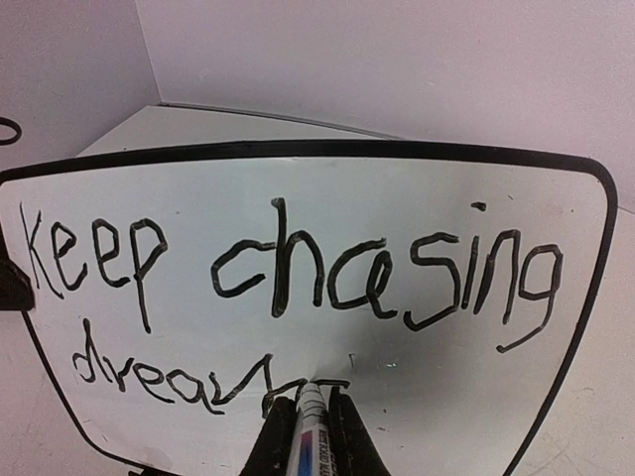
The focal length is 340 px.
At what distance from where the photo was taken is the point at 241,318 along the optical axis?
132 millimetres

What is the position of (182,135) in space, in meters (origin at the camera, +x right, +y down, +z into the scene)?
(-0.229, -0.189, 0.564)

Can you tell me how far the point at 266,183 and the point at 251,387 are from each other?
0.09m

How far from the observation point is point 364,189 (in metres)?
0.11

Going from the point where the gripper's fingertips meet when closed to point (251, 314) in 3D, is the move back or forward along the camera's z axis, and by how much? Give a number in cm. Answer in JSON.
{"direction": "forward", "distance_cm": 3.6}

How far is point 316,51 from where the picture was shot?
1.648 feet

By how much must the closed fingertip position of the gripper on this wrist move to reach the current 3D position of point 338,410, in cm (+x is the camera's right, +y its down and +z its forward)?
(0.6, -0.5, -0.8)

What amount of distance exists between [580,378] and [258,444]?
0.31m

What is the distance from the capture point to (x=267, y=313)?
0.424 feet

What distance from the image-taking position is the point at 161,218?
0.399ft

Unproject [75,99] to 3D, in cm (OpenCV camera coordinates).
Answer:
(-47.5, -28.7, 54.2)

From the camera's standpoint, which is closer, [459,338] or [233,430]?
[459,338]

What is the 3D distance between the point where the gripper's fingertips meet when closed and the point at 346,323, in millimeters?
40

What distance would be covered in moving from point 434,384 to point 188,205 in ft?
0.41

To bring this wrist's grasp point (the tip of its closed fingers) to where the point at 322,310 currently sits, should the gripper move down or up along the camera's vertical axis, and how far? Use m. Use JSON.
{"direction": "up", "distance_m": 0.025}

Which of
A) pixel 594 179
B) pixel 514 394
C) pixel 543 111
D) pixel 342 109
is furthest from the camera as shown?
pixel 342 109

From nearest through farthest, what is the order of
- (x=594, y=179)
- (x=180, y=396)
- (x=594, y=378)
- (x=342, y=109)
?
1. (x=594, y=179)
2. (x=180, y=396)
3. (x=594, y=378)
4. (x=342, y=109)

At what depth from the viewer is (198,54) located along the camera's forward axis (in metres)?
0.60

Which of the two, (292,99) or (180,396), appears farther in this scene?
(292,99)

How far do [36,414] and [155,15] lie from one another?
2.422 feet

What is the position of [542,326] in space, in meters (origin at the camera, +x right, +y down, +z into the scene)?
(0.099, 0.037, 0.120)

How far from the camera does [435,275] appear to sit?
0.382 ft

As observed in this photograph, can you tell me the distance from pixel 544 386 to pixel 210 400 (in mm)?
164

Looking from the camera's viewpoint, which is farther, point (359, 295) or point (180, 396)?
point (180, 396)

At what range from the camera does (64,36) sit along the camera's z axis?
0.46m

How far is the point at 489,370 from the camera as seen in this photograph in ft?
0.42

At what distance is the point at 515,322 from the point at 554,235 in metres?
0.04
